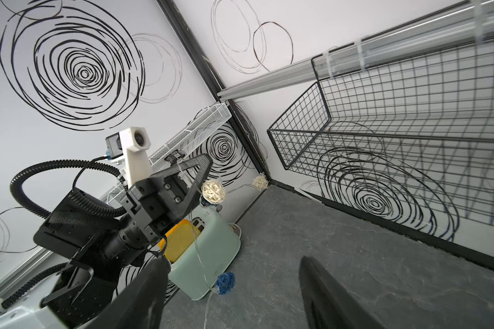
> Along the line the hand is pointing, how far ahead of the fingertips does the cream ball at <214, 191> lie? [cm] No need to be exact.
roughly 14 cm
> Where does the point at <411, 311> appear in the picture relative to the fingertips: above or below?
below
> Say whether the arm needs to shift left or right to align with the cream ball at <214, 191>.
left
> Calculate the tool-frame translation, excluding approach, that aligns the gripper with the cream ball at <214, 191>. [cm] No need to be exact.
left: 2 cm; down: 5 cm
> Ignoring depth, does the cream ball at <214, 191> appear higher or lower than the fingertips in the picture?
higher
